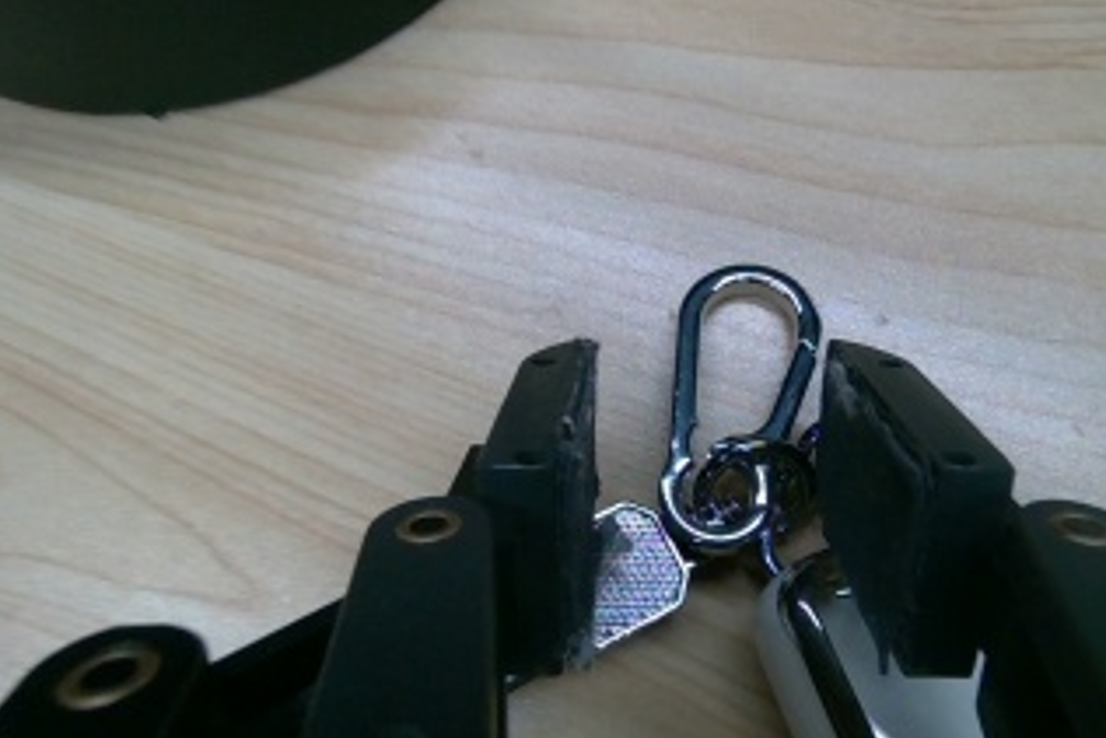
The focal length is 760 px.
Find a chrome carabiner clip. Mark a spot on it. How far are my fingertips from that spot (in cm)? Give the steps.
Where the fingertips would meet: pixel (706, 421), depth ≈ 11.2 cm
Chrome carabiner clip: pixel (754, 477), depth ≈ 10.9 cm
Ahead = object depth − fingertip depth = 10.9 − 11.2 = -0.3 cm
Right of the fingertips ≈ 0.7 cm
Down from the fingertips ≈ 0.8 cm
Total distance = √(ahead² + right² + down²) = √((-0.3)² + 0.7² + 0.8²) = 1.1 cm
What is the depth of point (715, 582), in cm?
11.1
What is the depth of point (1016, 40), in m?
0.138
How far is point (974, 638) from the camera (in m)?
0.074
